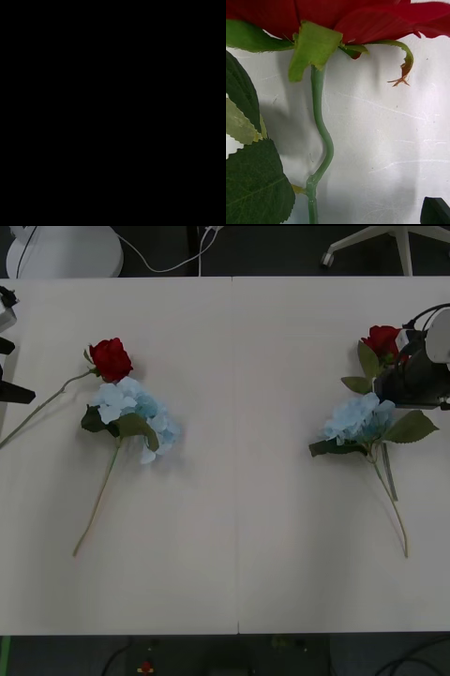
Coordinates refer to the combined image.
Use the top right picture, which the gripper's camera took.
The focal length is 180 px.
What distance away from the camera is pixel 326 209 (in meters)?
0.120

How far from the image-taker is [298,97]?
10.7 cm

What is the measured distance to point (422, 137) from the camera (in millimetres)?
107

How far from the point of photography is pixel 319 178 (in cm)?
11.6

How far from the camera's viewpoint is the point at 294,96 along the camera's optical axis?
107 millimetres

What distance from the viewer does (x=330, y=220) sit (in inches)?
4.79

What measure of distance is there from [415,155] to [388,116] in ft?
0.096

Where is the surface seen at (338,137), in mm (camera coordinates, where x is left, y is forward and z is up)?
(0, 110, -16)

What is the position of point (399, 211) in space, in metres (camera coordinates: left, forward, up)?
(-0.040, 0.117, -0.064)

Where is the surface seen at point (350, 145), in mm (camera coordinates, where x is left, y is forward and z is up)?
(-8, 111, -20)

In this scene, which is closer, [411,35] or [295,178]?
[411,35]

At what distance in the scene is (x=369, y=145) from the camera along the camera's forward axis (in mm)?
110

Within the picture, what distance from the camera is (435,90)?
3.99 inches

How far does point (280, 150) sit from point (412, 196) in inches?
3.45

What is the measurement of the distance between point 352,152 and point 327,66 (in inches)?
2.08

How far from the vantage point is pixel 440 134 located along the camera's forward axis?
0.106 metres

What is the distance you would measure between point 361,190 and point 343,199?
13mm
